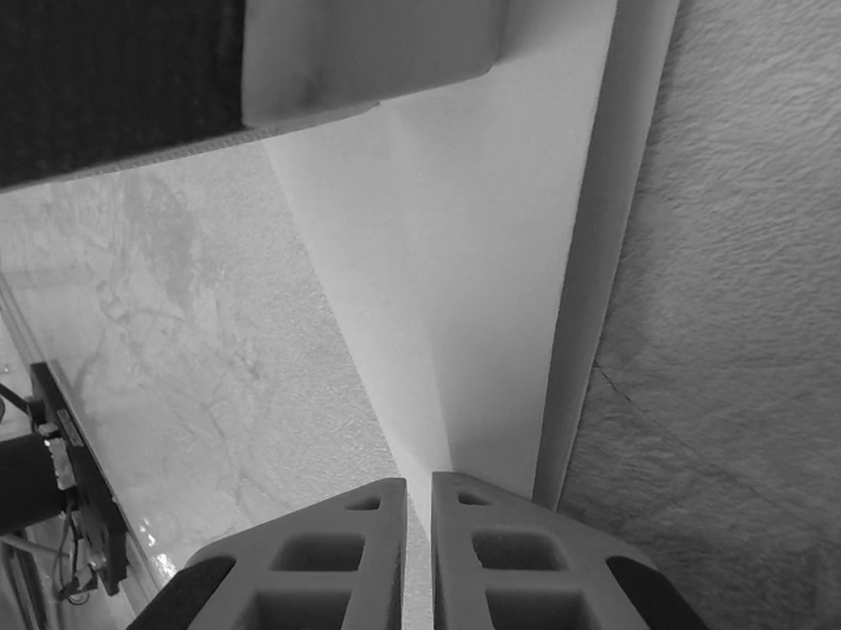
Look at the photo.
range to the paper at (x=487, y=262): 85 millimeters
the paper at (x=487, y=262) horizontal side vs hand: Right
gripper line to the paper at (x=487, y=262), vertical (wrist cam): 41 millimeters up
